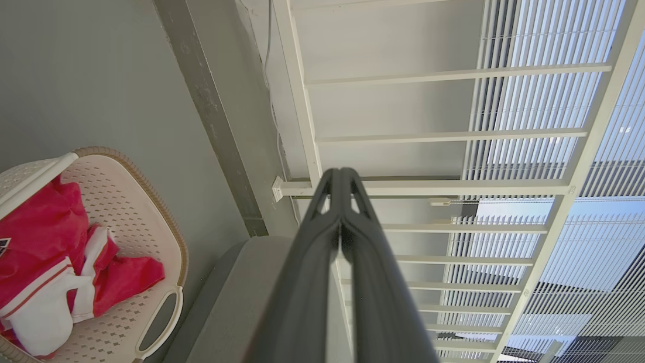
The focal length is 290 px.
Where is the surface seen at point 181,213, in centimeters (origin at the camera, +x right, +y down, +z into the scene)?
(-33.8, 7.8, 69.9)

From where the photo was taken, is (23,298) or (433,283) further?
(433,283)

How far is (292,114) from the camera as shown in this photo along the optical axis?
1.119 meters

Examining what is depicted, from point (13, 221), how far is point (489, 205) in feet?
4.092

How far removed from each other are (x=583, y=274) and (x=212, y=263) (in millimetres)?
1624

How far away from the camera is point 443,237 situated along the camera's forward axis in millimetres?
1250

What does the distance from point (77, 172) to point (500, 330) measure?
5.508 feet

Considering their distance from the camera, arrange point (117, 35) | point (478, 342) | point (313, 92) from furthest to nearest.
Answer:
point (478, 342) > point (313, 92) > point (117, 35)

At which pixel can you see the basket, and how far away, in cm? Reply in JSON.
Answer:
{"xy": [148, 217], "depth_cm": 46.6}

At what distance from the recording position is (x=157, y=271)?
495 millimetres

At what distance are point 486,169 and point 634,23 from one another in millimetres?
545

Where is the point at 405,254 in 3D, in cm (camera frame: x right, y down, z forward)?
(38.9, 34.1, 135.0)

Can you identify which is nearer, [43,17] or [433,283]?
[43,17]

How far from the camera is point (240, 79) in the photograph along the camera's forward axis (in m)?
0.826

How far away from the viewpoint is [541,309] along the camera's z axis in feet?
4.871

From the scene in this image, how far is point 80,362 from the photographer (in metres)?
0.384

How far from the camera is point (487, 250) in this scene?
3.939 ft

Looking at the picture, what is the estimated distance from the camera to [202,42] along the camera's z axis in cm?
64.7
